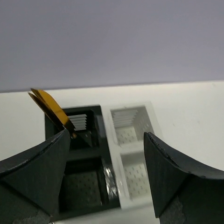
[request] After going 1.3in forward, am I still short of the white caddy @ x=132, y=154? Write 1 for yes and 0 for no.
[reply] 1
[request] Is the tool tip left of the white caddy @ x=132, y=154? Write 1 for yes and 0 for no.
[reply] 1
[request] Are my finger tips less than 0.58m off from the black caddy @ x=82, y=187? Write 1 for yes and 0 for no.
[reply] 1
